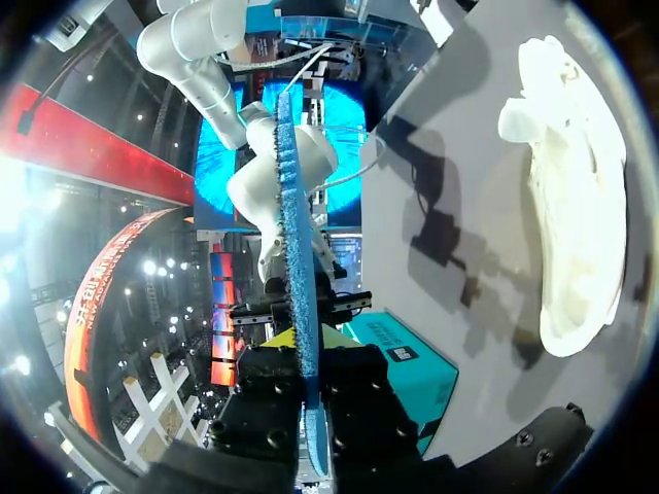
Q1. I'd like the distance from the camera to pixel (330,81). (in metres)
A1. 2.122

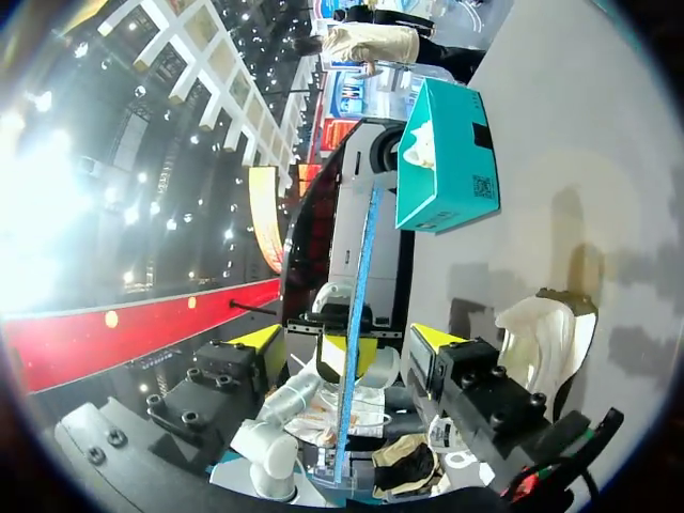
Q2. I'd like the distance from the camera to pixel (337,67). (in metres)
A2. 5.838

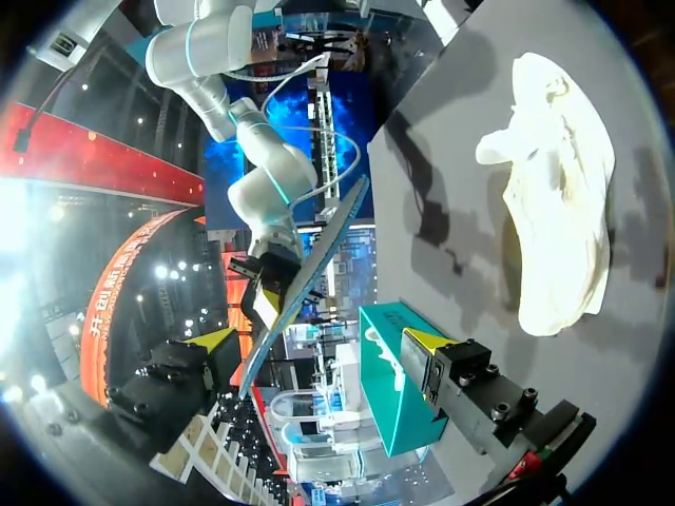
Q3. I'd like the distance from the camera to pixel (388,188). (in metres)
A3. 0.732

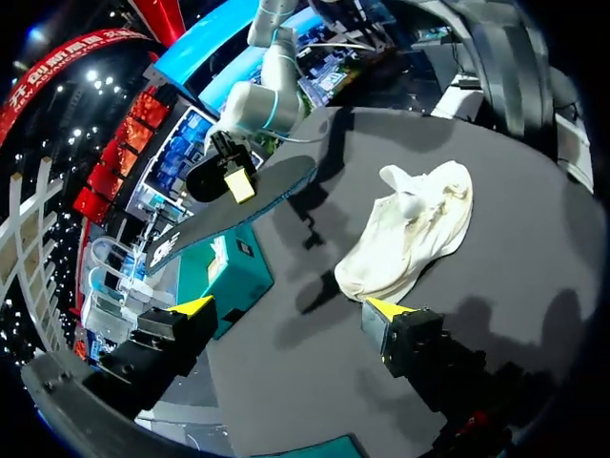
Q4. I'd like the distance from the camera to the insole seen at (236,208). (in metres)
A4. 0.205

